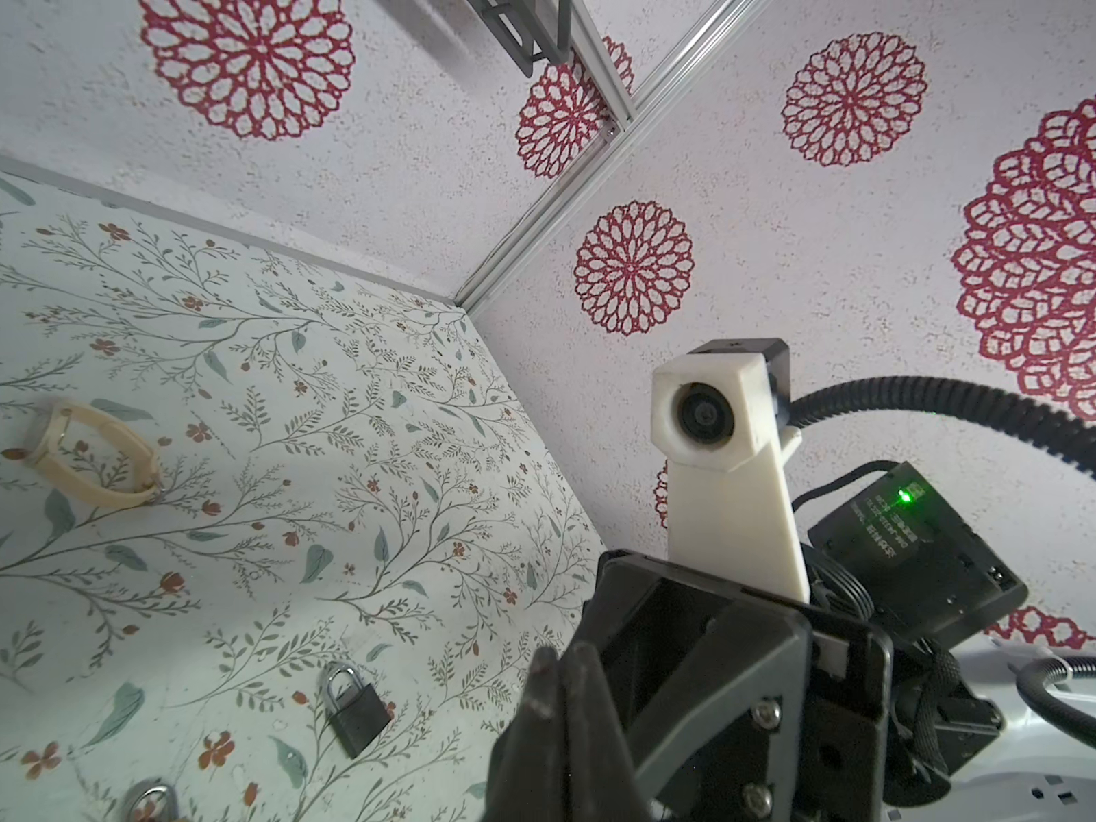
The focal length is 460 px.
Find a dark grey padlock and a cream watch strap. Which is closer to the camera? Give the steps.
Dark grey padlock: at (358, 714), depth ≈ 30.7 cm
Cream watch strap: at (75, 486), depth ≈ 26.0 cm
Comparison: 26.0 < 30.7
Closer: cream watch strap
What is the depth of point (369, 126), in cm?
54.3
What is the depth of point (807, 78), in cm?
64.5
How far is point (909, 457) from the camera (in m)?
0.603
